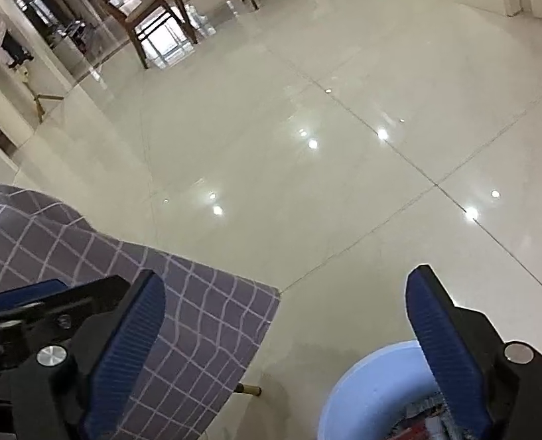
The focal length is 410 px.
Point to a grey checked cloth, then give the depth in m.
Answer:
(178,316), 0.454 m

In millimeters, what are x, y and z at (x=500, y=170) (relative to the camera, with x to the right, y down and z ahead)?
(595, -117, 940)

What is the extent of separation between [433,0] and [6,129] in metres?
4.429

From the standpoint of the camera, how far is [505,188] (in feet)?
2.962

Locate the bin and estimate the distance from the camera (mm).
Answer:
(360, 422), 556 mm

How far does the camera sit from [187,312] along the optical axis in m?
0.466

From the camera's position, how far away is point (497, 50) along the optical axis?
1212mm

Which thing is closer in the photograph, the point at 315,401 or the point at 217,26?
the point at 315,401

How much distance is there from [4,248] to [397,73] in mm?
1437

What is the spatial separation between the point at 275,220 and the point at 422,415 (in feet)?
2.529

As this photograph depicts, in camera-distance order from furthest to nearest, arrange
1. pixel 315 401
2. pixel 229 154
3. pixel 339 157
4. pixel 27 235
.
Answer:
pixel 229 154, pixel 339 157, pixel 315 401, pixel 27 235

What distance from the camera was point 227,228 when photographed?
134.5cm

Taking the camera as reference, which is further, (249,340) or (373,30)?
(373,30)

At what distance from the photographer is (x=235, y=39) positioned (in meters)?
2.497

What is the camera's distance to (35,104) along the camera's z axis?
4282 millimetres

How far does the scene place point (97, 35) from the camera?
177.69 inches

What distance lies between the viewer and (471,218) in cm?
91.2

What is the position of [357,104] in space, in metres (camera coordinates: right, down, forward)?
(0.313, -0.413, 1.414)

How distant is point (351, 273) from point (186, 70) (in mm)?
2095
